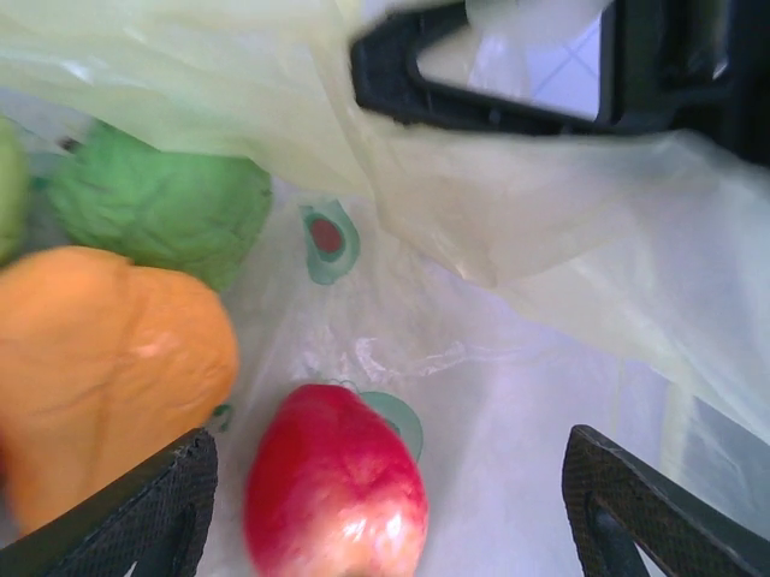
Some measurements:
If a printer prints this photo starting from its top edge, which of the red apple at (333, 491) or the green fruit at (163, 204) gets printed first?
the green fruit

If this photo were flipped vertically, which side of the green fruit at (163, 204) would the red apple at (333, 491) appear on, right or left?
right

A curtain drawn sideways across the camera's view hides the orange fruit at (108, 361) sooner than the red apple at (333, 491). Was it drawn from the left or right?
left

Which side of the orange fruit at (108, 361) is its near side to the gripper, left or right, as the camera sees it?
right

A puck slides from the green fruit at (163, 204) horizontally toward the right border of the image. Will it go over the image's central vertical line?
yes

